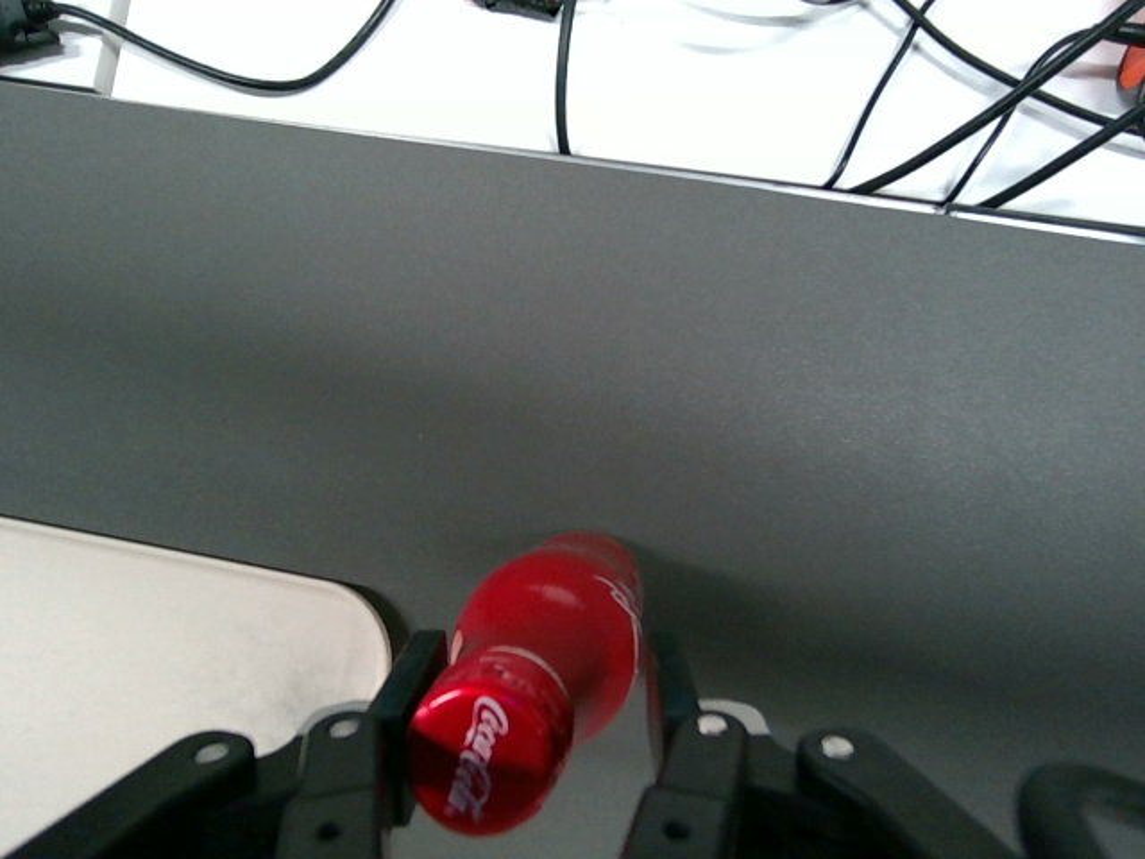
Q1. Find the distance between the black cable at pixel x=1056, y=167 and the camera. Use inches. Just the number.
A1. 11.3

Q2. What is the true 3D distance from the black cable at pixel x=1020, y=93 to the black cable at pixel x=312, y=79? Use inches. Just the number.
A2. 12.4

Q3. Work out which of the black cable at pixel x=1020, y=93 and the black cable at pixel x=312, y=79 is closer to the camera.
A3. black cable at pixel x=1020, y=93

